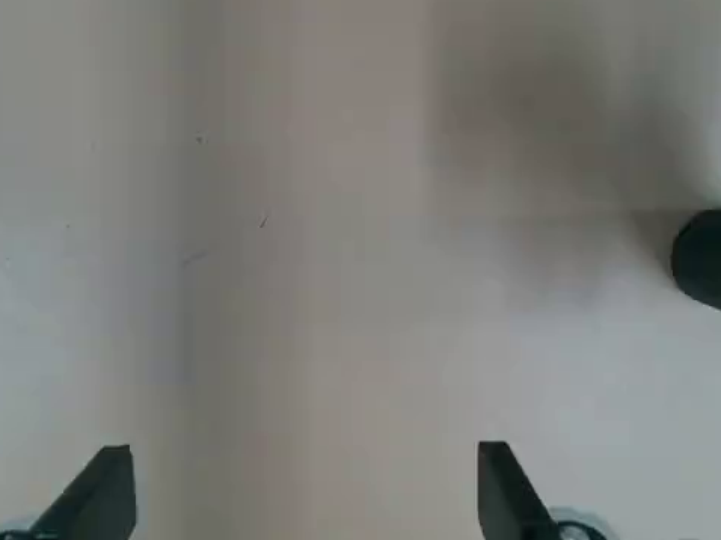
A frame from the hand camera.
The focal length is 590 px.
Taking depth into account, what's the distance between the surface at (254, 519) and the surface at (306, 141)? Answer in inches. 15.1 in
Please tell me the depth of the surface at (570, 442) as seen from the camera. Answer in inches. 23.6 in
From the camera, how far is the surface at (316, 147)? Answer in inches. 21.5 in
